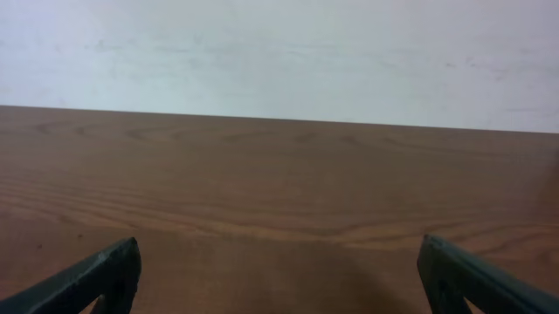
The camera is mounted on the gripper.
the surface at column 458, row 58 depth from viewpoint - 0.514 metres
the surface at column 348, row 255 distance from the surface at column 355, row 245 - 0.018 metres
range offset the surface at column 93, row 98 behind the surface at column 183, row 217 - 0.284 metres
camera range to the surface at column 71, row 235 - 0.320 metres
the surface at column 348, row 255 vs the surface at column 96, row 269 depth delta - 0.230 metres
the surface at column 355, row 245 distance to camera - 0.317 metres
